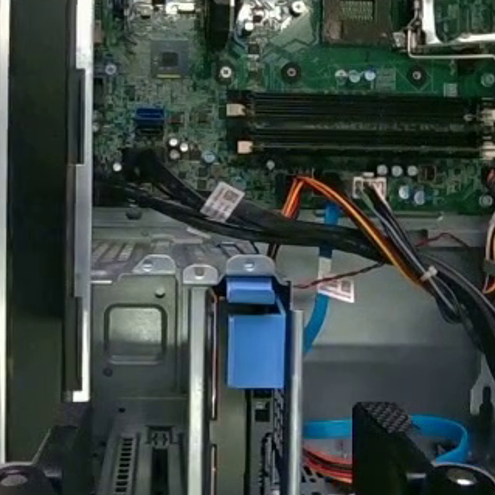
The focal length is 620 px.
the blue bracket at pixel column 258, row 329 width across ... 2.1 cm
the blue bracket at pixel column 258, row 329 tip-to-tip length ... 3.9 cm
distance from camera to the blue bracket at pixel column 258, row 329 ... 22.0 cm
